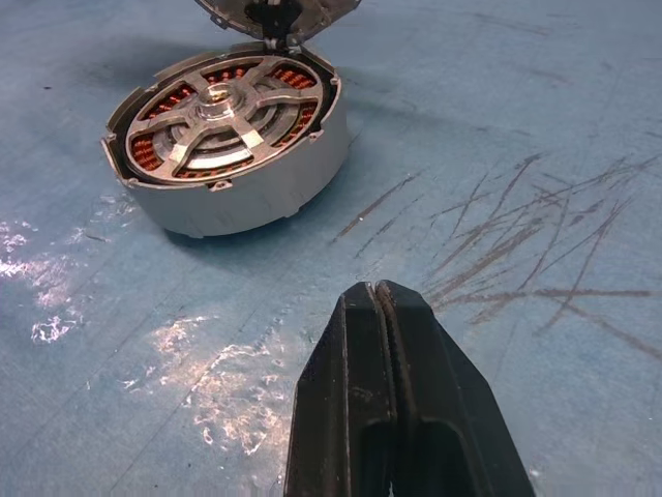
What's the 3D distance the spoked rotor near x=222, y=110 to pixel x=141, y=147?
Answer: 36 millimetres
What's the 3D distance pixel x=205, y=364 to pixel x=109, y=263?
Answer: 66 millimetres
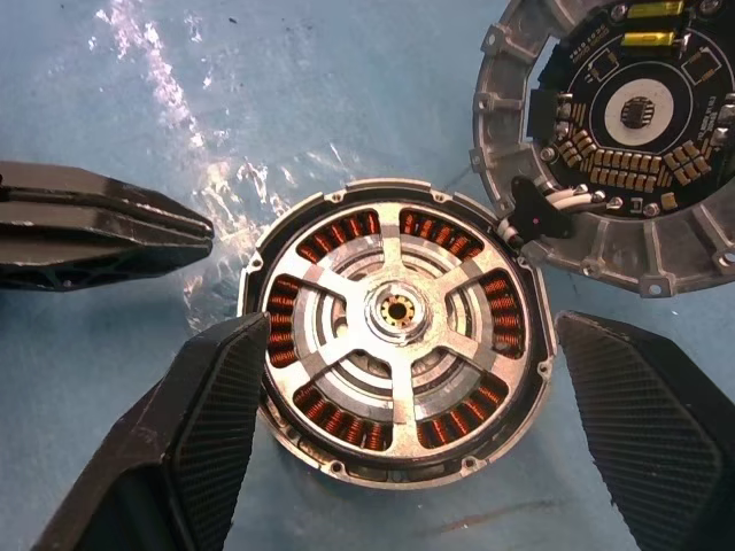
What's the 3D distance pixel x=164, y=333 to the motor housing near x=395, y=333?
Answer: 87 millimetres
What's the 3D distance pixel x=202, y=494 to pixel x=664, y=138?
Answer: 131 millimetres
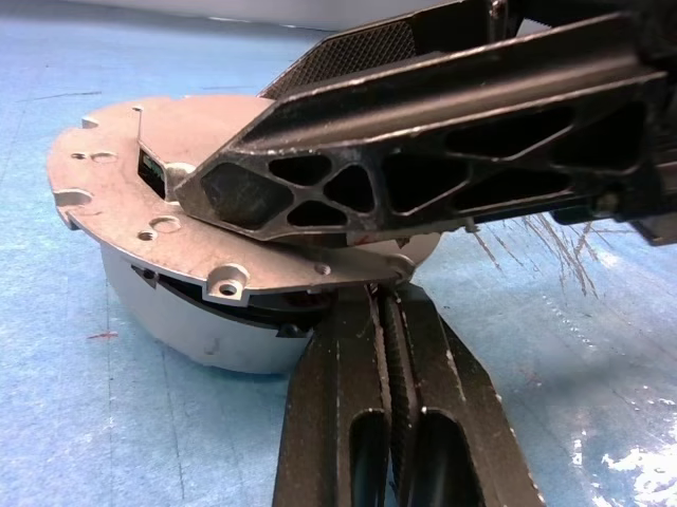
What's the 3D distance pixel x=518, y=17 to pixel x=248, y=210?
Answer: 76 millimetres
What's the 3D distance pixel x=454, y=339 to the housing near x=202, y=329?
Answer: 56 millimetres
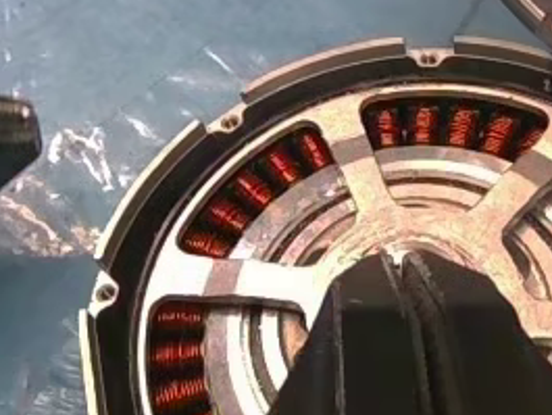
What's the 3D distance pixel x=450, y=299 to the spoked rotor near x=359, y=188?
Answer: 47 millimetres
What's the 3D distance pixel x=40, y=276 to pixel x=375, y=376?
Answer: 115 millimetres
